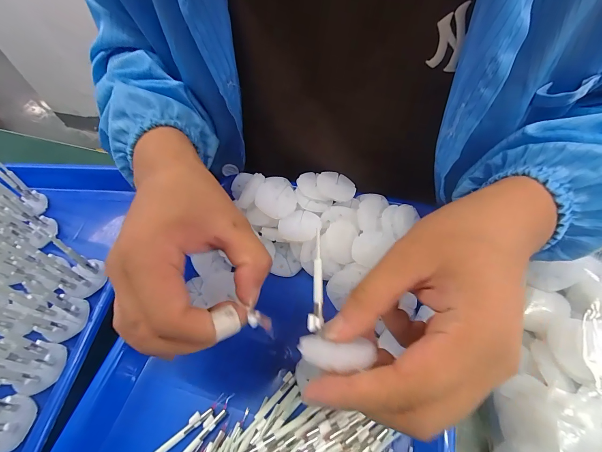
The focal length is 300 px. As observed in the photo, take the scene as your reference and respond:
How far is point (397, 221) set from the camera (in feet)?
0.877

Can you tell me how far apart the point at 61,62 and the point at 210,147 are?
1582mm

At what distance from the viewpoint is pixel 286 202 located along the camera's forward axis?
10.98 inches

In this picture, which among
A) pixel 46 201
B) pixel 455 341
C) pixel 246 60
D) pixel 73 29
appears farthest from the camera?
pixel 73 29

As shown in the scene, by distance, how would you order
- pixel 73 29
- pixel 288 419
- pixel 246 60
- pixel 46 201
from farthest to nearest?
pixel 73 29 → pixel 46 201 → pixel 246 60 → pixel 288 419

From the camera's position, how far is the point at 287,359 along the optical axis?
0.238m

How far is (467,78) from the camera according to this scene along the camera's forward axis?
0.595ft

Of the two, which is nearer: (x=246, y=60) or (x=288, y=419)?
(x=288, y=419)

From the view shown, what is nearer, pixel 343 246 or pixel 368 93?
pixel 368 93

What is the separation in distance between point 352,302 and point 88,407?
20.6 cm

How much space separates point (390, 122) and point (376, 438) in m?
0.226

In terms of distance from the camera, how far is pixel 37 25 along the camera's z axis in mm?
1208

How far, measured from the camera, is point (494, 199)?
173 mm

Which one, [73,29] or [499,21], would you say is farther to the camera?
[73,29]

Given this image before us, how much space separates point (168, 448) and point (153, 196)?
17.6cm

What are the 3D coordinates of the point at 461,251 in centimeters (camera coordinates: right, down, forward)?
(8.0, 1.3, 15.0)

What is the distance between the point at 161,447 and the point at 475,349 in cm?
21.9

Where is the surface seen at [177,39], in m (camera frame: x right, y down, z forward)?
(-0.097, -0.146, 0.236)

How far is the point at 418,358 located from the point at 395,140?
0.182m

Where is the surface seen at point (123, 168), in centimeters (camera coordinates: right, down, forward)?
(-15.6, -5.1, 26.4)

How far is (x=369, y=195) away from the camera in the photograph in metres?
0.289

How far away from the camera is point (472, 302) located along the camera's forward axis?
0.418 feet

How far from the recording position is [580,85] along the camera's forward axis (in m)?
0.194
